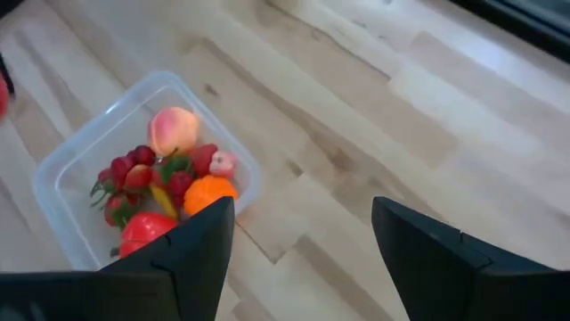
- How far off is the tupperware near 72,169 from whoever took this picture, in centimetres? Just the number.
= 29.0
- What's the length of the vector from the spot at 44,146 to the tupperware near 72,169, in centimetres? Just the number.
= 11.5
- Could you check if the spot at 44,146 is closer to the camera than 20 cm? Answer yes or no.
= No
